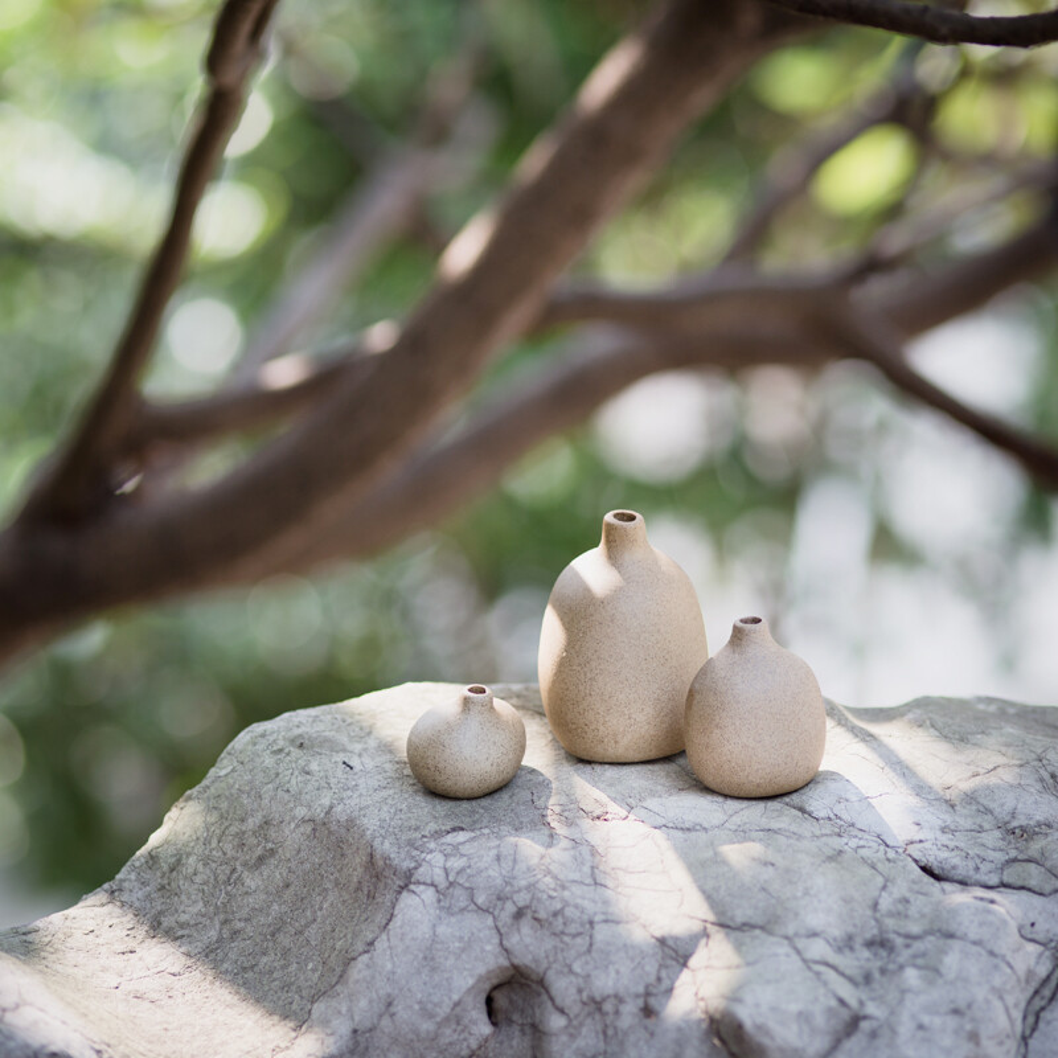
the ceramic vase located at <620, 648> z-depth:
1102 millimetres
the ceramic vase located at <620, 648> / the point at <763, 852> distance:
160 millimetres
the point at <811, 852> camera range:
1021 millimetres
